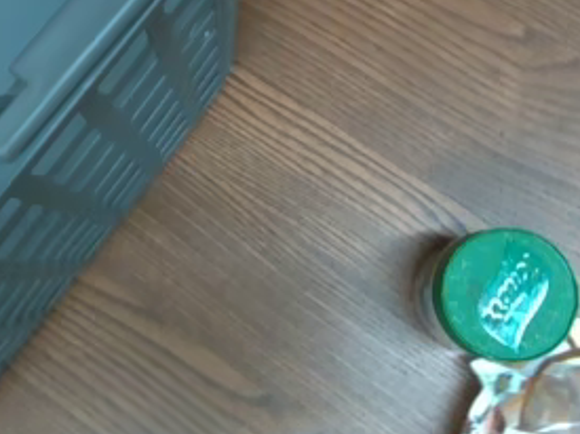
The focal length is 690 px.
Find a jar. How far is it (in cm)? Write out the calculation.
Pixel: (498, 298)
Edges: (487, 356), (508, 229)
Size in the image = √((508 − 487)² + (356 − 229)²) = 129 px
True size ≈ 6.4 cm
Distance from the camera = focal length × true size ÷ size in the image = 690 × 6.4 ÷ 129 = 34.2 cm
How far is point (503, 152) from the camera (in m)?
0.427
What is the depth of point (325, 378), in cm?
41.5
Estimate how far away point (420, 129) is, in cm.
43.4
